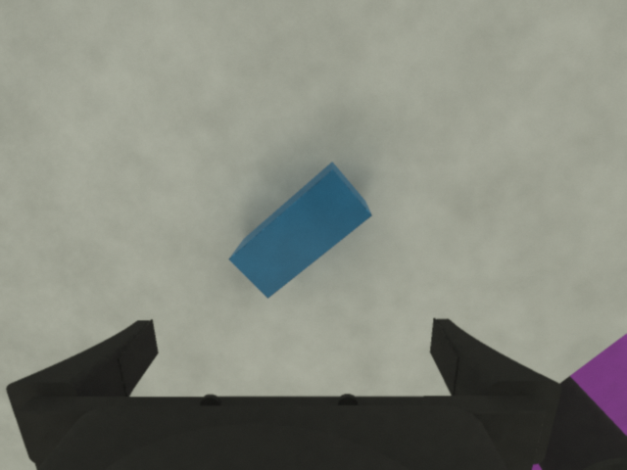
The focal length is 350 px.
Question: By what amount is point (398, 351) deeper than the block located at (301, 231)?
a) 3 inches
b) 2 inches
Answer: a)

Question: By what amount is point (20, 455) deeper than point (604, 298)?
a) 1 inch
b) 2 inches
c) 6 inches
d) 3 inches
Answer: d)

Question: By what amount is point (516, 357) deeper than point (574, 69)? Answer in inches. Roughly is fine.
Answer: 3 inches

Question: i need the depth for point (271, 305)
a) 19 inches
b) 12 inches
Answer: b)

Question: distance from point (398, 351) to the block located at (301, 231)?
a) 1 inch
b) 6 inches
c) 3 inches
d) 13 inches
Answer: b)

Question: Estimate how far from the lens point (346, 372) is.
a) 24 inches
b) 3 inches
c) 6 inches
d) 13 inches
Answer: d)

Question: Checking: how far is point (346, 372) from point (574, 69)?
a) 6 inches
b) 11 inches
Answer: b)

